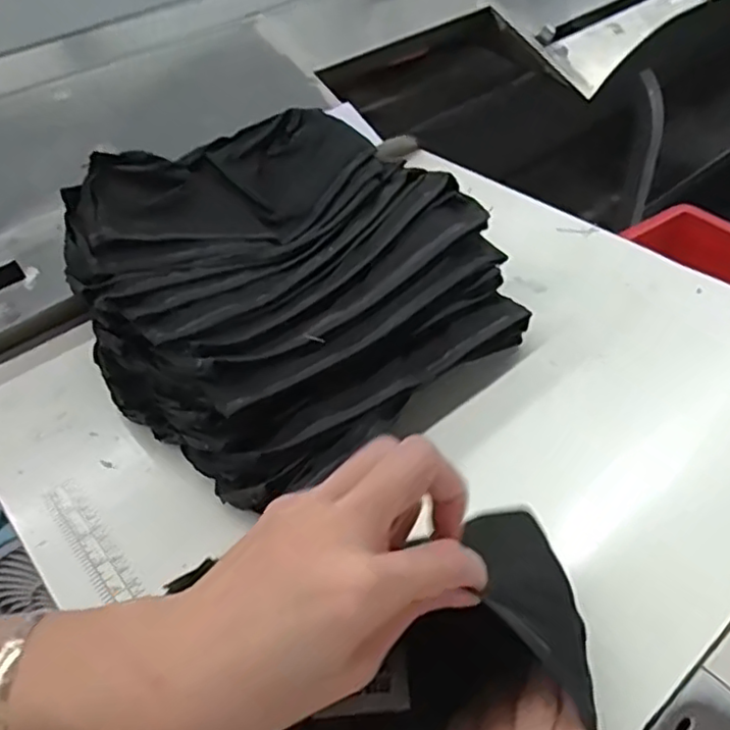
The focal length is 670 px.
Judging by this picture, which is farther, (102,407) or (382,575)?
(102,407)

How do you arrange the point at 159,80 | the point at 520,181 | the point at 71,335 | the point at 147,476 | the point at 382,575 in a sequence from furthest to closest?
the point at 520,181
the point at 159,80
the point at 71,335
the point at 147,476
the point at 382,575

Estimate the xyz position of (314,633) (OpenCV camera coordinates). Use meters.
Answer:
(-0.016, 0.083, 0.209)

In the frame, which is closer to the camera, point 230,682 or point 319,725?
point 230,682

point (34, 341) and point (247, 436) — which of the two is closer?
point (247, 436)

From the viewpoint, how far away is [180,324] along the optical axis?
44.5 cm

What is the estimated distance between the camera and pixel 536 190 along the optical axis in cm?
157.1

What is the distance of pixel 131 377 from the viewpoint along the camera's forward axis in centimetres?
47.8

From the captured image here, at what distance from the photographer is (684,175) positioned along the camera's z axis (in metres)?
1.672

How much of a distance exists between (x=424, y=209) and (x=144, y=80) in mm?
645

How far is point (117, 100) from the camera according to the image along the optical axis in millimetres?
926

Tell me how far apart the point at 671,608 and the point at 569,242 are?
350 millimetres

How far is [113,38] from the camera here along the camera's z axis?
903mm

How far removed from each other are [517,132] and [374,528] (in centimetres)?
151.8

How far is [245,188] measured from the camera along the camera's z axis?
58.9 centimetres

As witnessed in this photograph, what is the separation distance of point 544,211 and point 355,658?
529 mm

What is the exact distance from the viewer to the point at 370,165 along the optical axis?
52.3 cm

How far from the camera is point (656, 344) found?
1.690 ft

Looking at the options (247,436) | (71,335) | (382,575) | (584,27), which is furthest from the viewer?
(584,27)

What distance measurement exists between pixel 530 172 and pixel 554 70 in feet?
1.620

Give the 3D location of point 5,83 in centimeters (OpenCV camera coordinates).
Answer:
(-43.6, -34.2, 81.8)

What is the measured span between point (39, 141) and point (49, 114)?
0.038m

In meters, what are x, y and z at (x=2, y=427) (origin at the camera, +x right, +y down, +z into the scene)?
(-0.270, 0.047, 0.502)
